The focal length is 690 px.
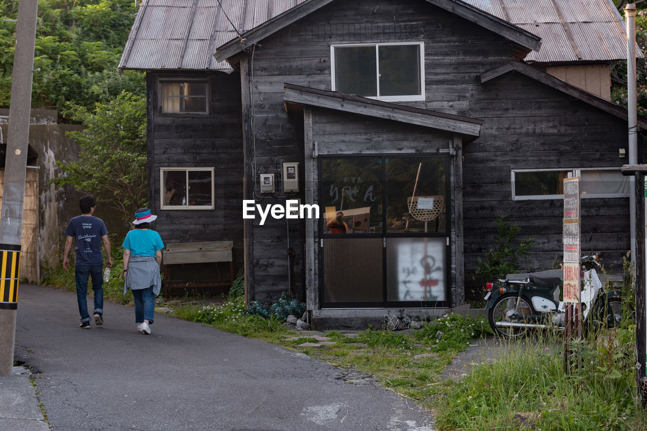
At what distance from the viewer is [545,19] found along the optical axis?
16018 mm

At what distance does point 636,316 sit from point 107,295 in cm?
1215

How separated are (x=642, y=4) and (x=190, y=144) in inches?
663

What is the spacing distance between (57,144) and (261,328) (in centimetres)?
1029

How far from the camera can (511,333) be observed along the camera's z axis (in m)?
7.60

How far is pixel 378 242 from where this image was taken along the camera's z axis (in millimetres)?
11009

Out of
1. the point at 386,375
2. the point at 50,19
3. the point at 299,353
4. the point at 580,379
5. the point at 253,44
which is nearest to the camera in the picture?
the point at 580,379

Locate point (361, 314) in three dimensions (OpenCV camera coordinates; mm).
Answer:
(602, 1592, 11018)

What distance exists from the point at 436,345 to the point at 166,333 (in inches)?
156

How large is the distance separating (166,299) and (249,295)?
3.03m

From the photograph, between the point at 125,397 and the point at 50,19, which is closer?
the point at 125,397

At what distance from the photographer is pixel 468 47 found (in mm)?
12929

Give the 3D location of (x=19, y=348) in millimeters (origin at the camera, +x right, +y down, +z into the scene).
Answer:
(-3749, 1640, 8599)

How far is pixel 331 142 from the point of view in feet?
36.7

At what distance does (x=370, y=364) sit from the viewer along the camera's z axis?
8301mm

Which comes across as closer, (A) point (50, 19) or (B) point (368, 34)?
(B) point (368, 34)

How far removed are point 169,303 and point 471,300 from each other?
6.15m

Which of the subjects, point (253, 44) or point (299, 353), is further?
point (253, 44)

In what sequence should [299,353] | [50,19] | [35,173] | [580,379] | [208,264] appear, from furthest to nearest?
[50,19]
[35,173]
[208,264]
[299,353]
[580,379]

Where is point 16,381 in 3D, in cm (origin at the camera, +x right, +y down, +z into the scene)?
(-298, 161, 679)

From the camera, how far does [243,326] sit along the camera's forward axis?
434 inches

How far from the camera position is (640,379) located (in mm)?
5332

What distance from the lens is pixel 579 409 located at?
5339 mm
